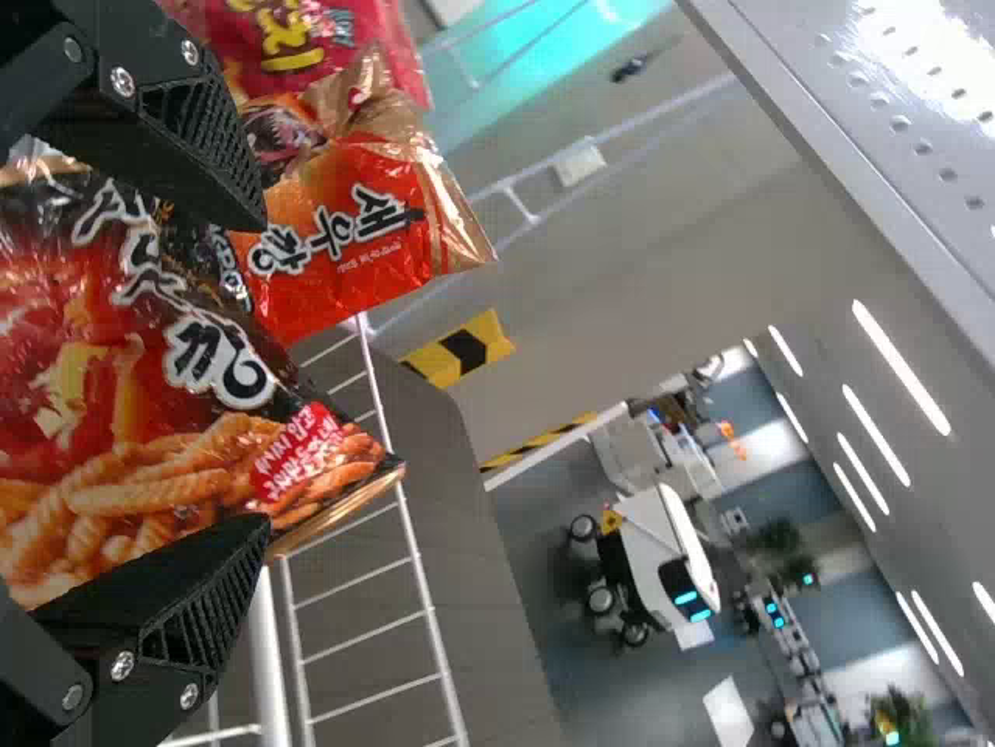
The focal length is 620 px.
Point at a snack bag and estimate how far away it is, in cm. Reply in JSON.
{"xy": [370, 218], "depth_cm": 32.7}
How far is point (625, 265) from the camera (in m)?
1.503
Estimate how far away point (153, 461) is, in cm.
23.2
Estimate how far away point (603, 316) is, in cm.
166.3
